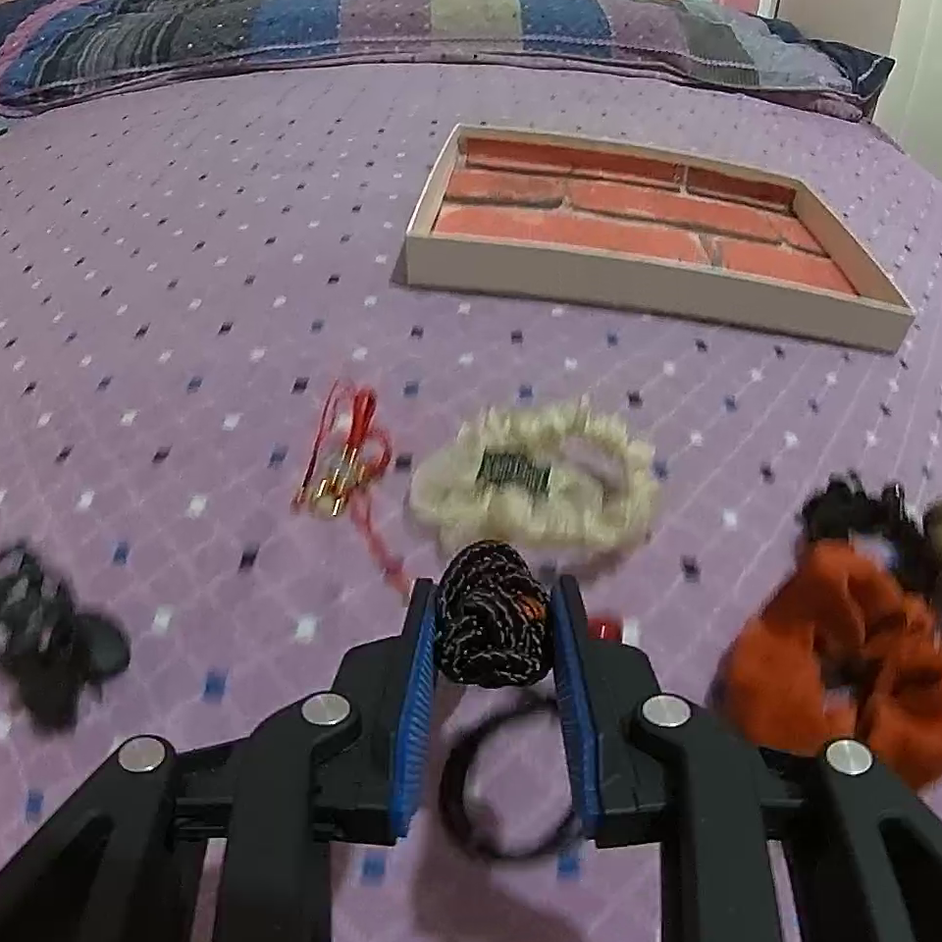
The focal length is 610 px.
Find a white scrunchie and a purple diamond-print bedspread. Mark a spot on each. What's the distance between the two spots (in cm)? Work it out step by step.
White scrunchie: pixel (589, 515), depth ≈ 19.9 cm
Purple diamond-print bedspread: pixel (87, 342), depth ≈ 29.0 cm
Gap across the image ≈ 27.8 cm
Depth gap = 29.0 - 19.9 = 9.1 cm
Distance = √(gap across the image² + depth gap²) = √(27.8² + 9.1²) = 29.3 cm
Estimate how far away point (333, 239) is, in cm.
38.2
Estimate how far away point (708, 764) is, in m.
0.061
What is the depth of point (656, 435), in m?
0.271
